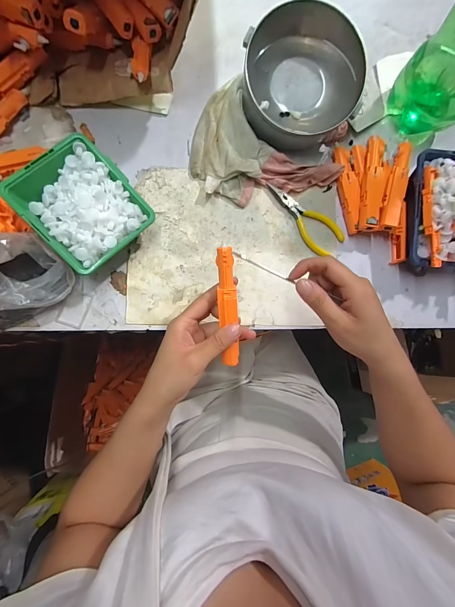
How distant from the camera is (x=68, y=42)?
0.359 meters

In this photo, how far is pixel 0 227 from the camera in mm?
306

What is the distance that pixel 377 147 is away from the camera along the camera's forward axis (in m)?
0.373

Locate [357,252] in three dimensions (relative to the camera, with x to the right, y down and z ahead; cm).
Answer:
(18.1, -7.1, 39.5)

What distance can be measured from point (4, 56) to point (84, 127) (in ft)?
0.355

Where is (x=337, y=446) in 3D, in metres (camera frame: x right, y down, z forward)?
(0.176, 0.228, 0.454)

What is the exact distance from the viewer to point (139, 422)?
28.0cm

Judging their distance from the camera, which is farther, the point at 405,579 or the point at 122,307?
the point at 122,307

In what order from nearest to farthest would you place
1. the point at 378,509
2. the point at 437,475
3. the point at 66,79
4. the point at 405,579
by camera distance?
the point at 405,579, the point at 378,509, the point at 437,475, the point at 66,79

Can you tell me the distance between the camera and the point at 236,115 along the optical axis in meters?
0.364

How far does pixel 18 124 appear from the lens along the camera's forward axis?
36.2 cm

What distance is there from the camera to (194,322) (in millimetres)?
286

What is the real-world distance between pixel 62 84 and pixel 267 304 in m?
0.390

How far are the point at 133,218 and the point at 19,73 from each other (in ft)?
0.774

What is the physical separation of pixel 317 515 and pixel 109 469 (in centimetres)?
21.0

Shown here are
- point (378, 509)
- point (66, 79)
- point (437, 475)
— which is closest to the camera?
point (378, 509)

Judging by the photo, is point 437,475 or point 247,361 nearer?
point 437,475

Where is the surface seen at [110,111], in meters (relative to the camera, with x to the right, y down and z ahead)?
(-0.156, -0.256, 0.377)

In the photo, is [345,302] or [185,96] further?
[185,96]

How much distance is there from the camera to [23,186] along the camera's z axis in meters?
0.308

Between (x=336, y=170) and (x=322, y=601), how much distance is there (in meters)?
0.429

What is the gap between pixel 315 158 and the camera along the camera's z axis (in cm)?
40.2

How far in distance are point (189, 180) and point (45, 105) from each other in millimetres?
205
